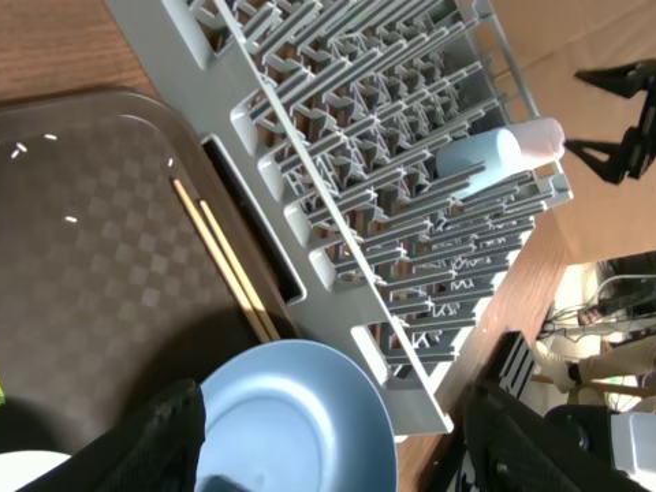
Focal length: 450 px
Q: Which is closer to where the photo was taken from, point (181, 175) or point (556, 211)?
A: point (181, 175)
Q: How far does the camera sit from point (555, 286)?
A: 806 mm
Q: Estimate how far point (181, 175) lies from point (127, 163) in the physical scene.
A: 40 mm
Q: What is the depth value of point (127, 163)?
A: 322 mm
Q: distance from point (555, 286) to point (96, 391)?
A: 774 mm
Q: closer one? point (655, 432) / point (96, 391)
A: point (96, 391)
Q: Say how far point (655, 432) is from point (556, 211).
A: 553 mm
